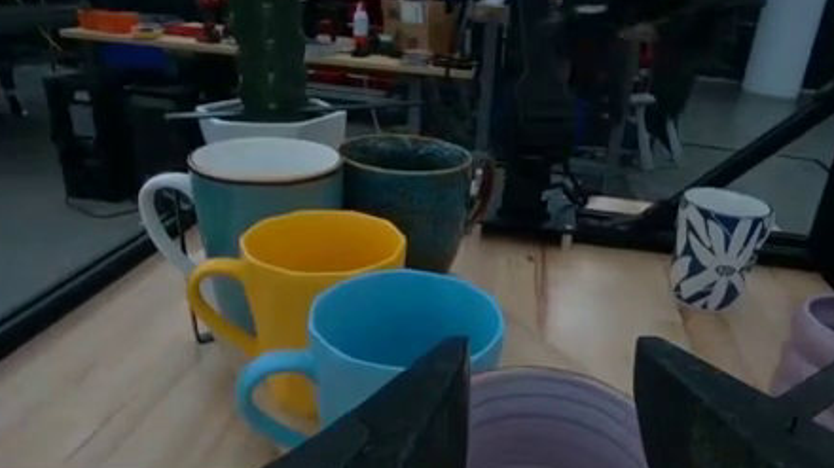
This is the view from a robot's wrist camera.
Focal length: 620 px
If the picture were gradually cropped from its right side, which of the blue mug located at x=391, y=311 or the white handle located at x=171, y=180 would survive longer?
the white handle
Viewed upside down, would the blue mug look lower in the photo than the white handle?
no
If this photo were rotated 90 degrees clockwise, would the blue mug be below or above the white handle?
below
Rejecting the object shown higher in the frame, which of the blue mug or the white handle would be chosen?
the blue mug
